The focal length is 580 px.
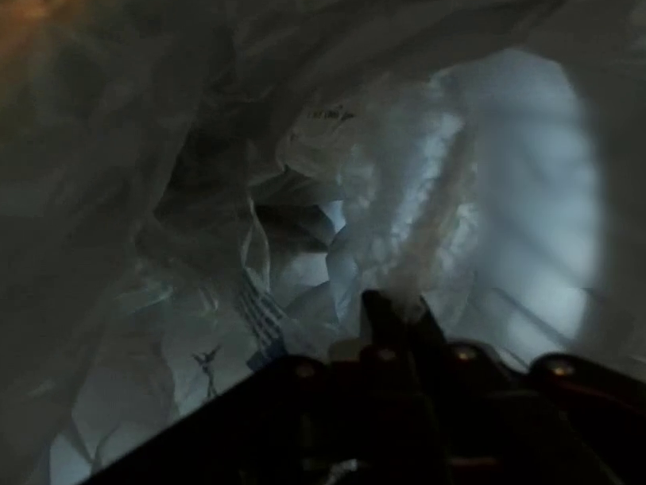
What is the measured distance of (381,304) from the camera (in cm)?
15.8

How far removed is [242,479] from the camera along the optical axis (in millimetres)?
99

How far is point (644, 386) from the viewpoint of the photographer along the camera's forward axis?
11.7cm

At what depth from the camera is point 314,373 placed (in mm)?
118

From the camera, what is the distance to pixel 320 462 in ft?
0.403

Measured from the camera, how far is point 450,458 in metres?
0.091

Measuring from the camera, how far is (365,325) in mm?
156
